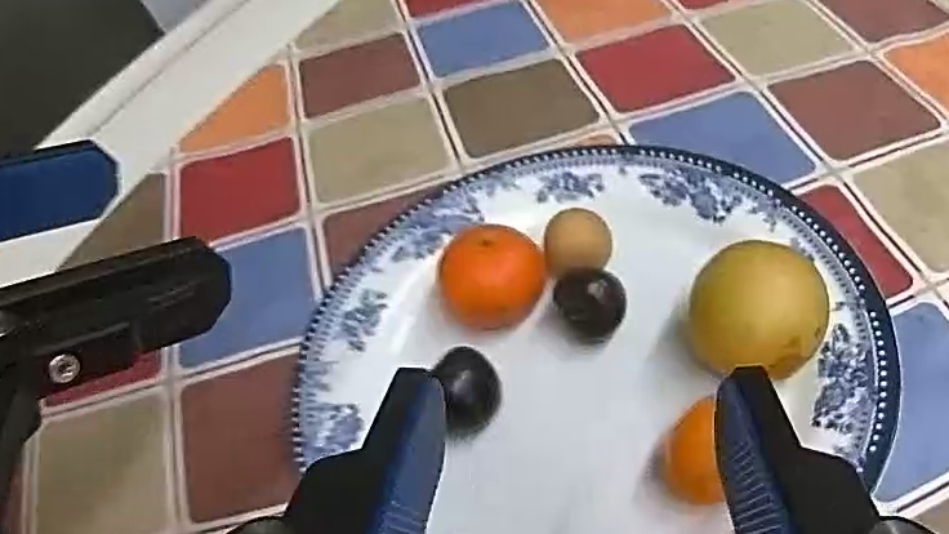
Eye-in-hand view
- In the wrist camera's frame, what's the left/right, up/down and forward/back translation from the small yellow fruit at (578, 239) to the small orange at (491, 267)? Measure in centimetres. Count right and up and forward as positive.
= (-3.1, -0.9, -1.7)
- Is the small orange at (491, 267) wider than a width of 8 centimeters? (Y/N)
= N
